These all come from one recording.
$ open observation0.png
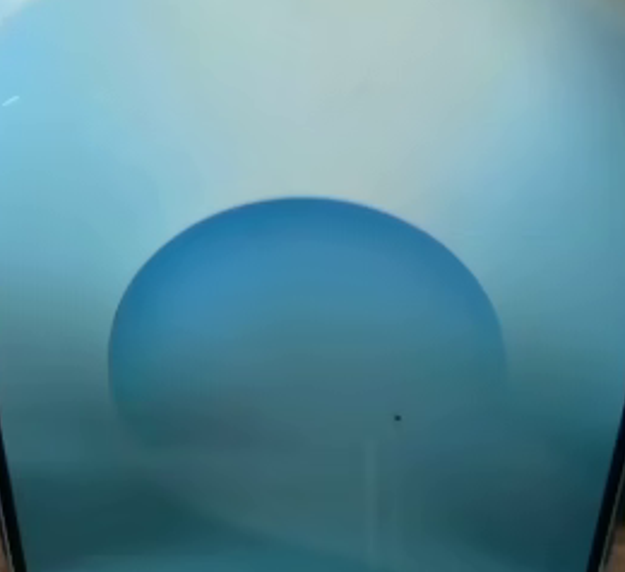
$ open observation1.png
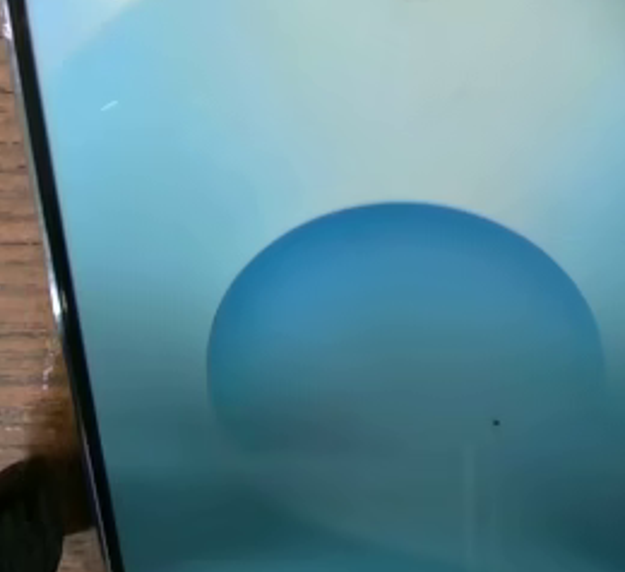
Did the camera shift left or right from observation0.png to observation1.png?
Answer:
left
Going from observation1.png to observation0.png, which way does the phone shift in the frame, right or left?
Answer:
left
